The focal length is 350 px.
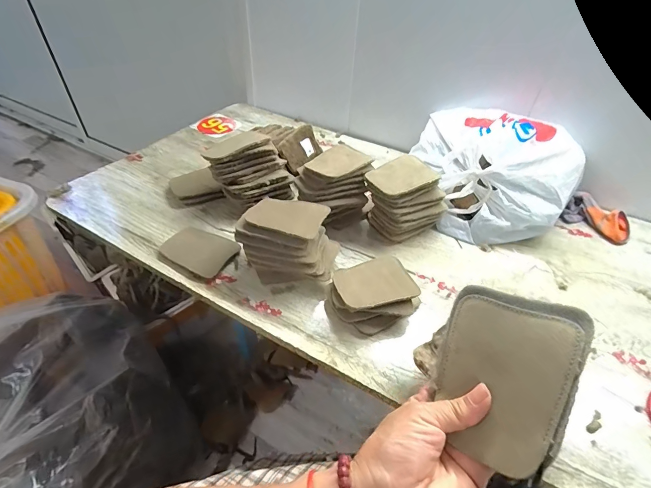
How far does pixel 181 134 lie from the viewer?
3.069 feet

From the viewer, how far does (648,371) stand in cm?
48.3

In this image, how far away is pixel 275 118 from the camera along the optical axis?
1.05 meters

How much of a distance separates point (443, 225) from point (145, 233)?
55.1 centimetres

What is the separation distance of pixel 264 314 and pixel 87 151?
6.960 ft

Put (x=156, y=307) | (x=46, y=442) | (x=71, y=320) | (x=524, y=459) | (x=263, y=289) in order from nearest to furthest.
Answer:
(x=524, y=459)
(x=263, y=289)
(x=46, y=442)
(x=71, y=320)
(x=156, y=307)

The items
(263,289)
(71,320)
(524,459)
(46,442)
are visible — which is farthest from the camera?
(71,320)

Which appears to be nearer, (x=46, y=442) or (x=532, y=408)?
(x=532, y=408)

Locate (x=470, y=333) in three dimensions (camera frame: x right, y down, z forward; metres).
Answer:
(0.116, 0.071, 0.283)

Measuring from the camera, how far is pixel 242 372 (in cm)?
96.1

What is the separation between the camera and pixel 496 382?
25.8 cm

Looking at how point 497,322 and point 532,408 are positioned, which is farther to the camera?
point 497,322

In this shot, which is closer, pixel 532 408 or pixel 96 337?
pixel 532 408

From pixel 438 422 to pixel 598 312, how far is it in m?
0.47

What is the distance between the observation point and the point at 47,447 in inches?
26.73

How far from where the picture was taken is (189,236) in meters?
0.62

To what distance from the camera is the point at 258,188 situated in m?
0.65

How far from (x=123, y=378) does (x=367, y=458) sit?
0.67 m

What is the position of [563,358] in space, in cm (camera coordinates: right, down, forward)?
(16.3, 7.9, 24.1)

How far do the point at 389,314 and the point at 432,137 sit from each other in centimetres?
45.0

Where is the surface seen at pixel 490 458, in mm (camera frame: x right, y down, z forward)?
(111, 145, 239)

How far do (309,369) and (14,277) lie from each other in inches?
32.32

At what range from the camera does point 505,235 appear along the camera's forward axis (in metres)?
0.65
